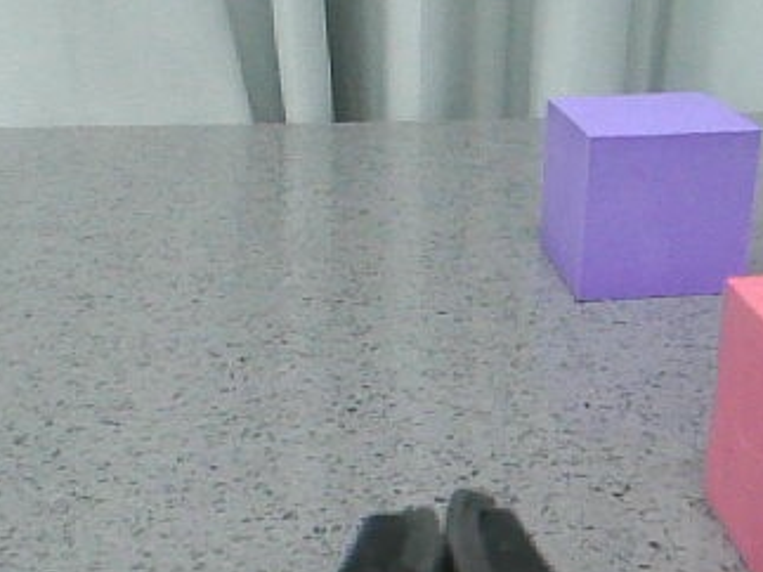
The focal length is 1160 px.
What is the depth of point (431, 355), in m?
0.367
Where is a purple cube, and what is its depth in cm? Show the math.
Position in the image: (648, 206)
Edge pixels: (544, 196), (752, 196)
Apparent size = 752 - 544 = 208 px
Real size ≈ 7.8 cm
Distance from the camera = focal length × real size / apparent size = 1160 × 7.8 / 208 = 43.5 cm
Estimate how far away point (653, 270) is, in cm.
40.6
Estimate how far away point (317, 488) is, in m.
0.293
